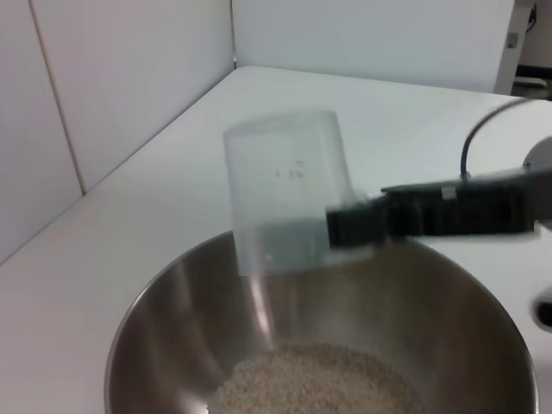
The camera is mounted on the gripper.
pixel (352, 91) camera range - 30 inches
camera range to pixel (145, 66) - 25 inches
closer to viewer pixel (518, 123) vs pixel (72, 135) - pixel (72, 135)
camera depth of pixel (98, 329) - 16 inches
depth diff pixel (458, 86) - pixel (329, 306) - 14 inches
